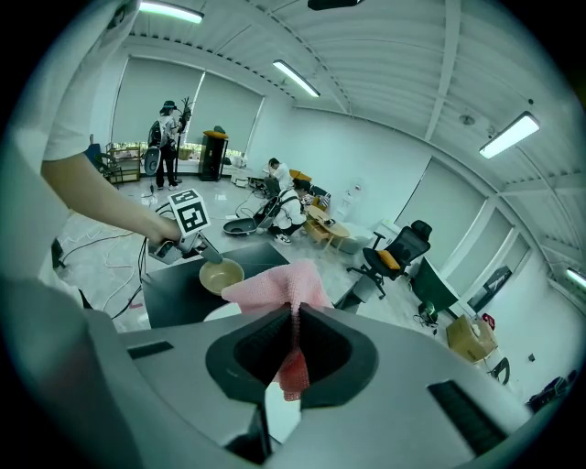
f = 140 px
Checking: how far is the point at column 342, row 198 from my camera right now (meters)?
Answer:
Around 3.01 m.
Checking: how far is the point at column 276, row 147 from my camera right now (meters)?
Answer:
Around 3.89 m.
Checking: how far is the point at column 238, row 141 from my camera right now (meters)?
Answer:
Around 3.24 m.
